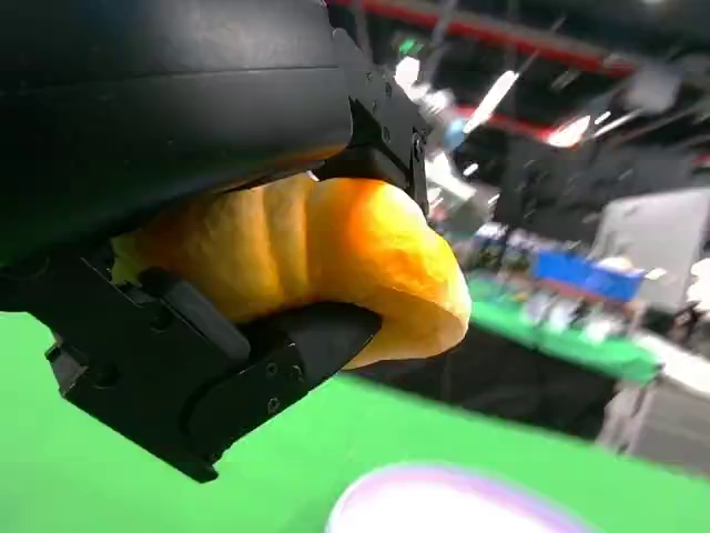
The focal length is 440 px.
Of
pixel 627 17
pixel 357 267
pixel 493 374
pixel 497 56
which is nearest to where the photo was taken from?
pixel 357 267

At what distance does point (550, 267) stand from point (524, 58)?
3660mm

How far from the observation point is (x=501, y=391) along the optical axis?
0.988 m

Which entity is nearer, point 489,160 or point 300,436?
point 300,436

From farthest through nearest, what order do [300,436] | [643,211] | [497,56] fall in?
[497,56], [643,211], [300,436]

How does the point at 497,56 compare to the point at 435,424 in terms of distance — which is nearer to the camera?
the point at 435,424

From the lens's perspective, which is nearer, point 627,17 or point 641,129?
point 627,17

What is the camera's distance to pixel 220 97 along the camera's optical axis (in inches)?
2.58

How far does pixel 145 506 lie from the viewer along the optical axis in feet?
0.827

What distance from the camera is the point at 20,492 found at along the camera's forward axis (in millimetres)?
239

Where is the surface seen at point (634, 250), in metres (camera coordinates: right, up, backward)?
(0.981, 0.064, -1.558)

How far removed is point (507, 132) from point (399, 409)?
4.955m

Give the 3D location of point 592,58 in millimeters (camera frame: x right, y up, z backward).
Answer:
(2008, 1824, -3742)

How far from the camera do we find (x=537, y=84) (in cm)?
433.8

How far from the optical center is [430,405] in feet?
1.745

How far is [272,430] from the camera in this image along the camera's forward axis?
14.92 inches

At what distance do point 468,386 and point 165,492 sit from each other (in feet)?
2.653

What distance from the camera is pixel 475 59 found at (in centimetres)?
428.8

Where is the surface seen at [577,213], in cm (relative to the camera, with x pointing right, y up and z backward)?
(145.1, 36.6, -291.6)

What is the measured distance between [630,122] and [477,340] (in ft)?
14.345

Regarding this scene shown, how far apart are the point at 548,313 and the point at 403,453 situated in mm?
808

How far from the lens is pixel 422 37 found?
13.575 ft

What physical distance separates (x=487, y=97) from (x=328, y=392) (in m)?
4.887
